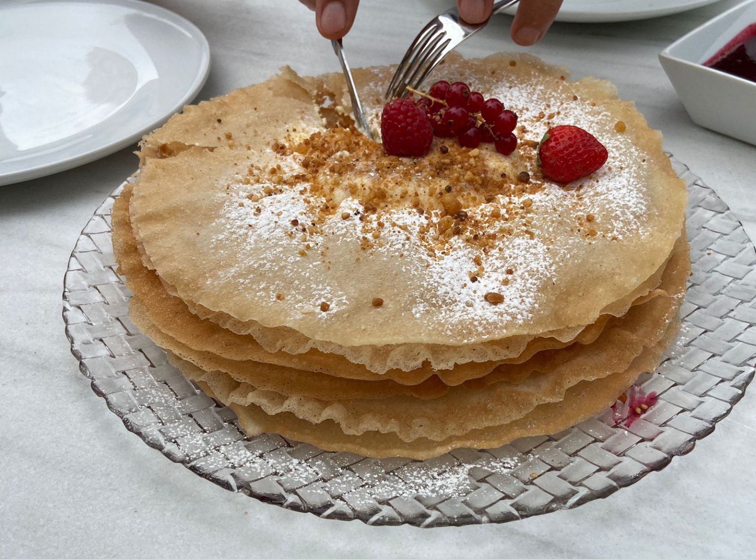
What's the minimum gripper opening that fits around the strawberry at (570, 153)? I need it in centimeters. 2.6 centimeters
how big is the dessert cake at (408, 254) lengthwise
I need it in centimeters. 24.7 centimeters
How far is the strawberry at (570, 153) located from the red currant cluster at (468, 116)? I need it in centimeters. 5.6 centimeters
